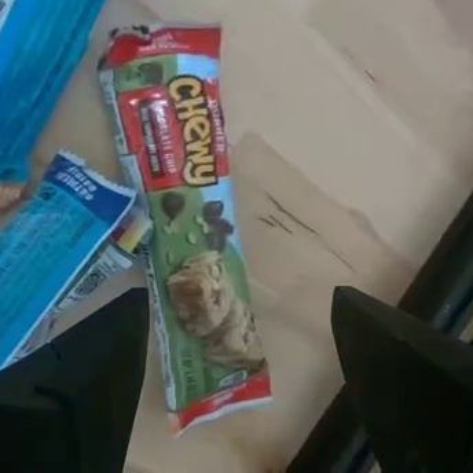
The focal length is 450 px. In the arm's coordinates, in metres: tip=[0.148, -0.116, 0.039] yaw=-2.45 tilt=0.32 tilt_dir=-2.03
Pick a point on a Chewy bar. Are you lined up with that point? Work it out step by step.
Chewy bar: at (197, 213)
Spot straight below the gripper: (192, 255)
Error right in the image ≈ 0.002 m
Error up in the image ≈ 0.014 m
Image right, in the arm's axes = (cos(yaw), sin(yaw)) = (cos(-2.45), sin(-2.45)) = (-0.770, -0.638)
Image up, in the arm's axes = (-sin(yaw), cos(yaw)) = (0.638, -0.770)
Move = error right × image right + error up × image up = 0.002 × (-0.770, -0.638) + 0.014 × (0.638, -0.770) = (0.007, -0.012) m
Target = tip + move = (0.148, -0.116) + (0.007, -0.012) = (0.155, -0.128) m
Length of the move = √(0.007² + (-0.012)²) = 0.014 m
Lined up (within 0.02 m)? 0.014 < 0.02, so yes
